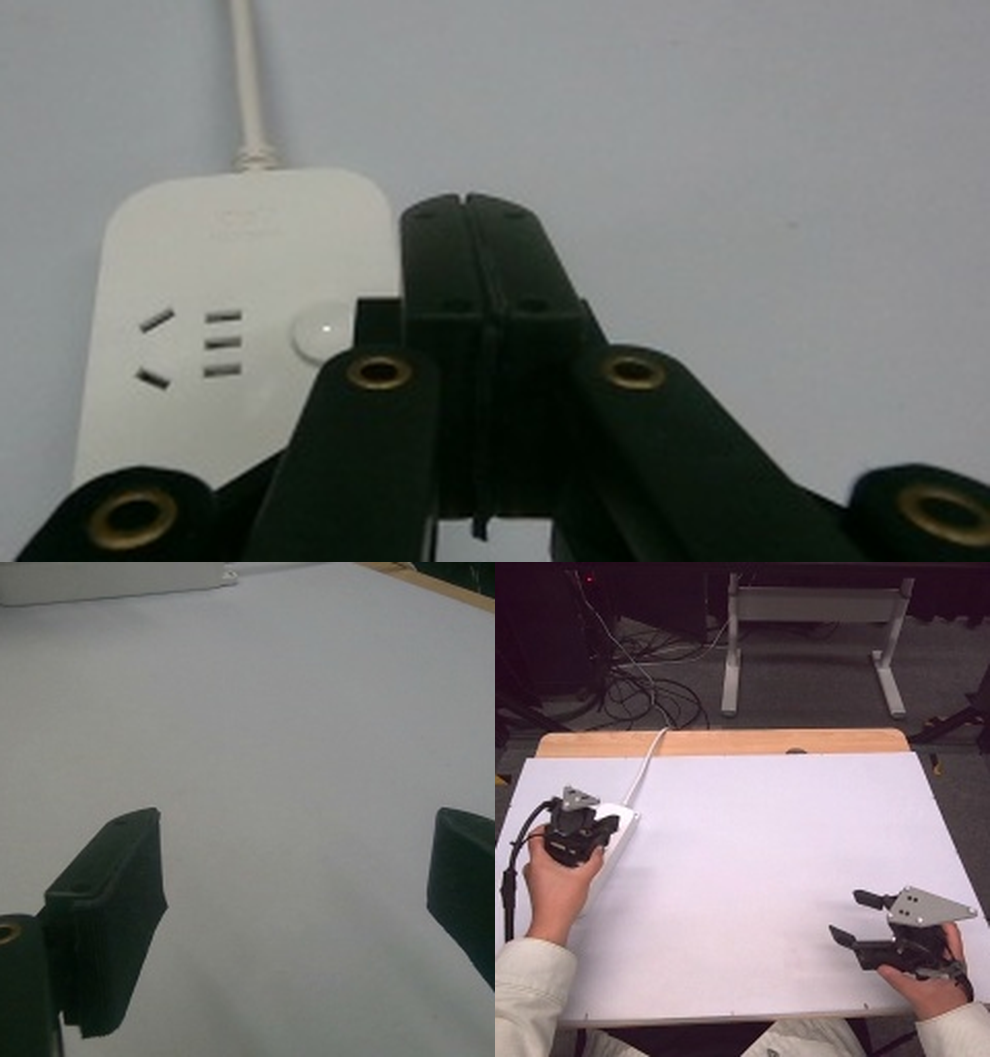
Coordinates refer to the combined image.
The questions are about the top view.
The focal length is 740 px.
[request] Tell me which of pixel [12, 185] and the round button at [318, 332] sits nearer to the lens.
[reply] round button at [318, 332]
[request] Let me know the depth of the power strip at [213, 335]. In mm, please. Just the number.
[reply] 152
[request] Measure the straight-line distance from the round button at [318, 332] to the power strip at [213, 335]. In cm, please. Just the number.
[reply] 2.3
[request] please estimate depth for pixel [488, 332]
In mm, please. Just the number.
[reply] 83
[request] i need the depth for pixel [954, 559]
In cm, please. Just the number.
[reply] 6.1
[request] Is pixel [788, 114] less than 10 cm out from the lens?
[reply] nope
